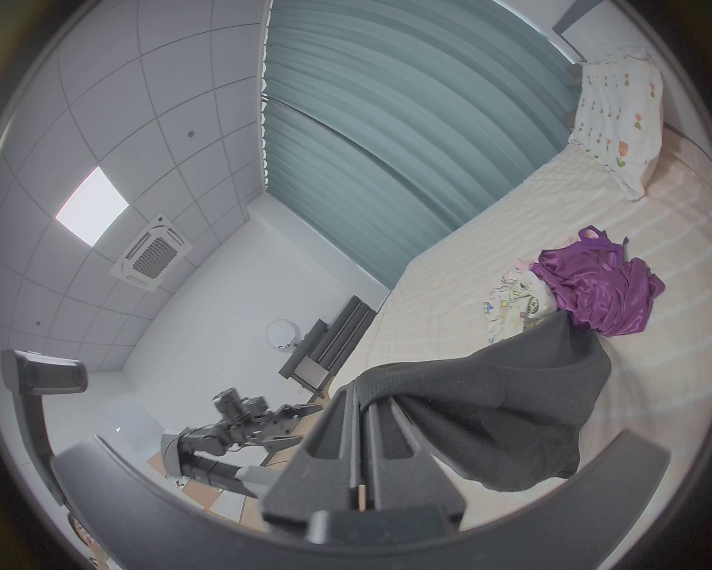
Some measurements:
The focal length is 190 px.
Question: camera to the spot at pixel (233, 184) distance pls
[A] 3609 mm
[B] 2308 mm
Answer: [B] 2308 mm

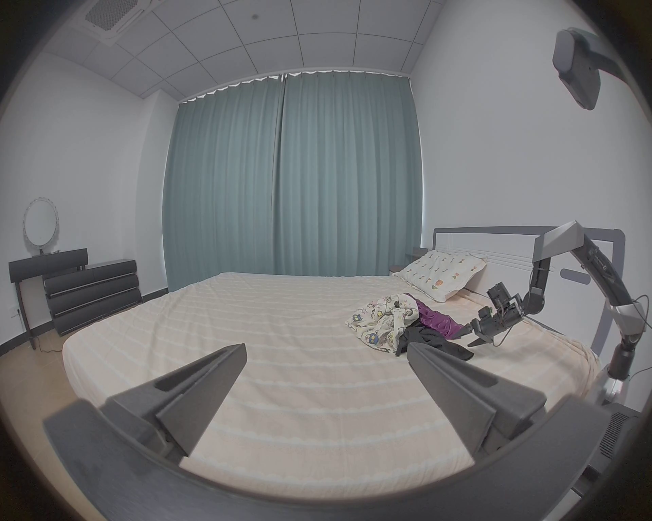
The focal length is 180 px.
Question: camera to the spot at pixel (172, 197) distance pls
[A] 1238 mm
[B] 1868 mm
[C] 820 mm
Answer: [B] 1868 mm

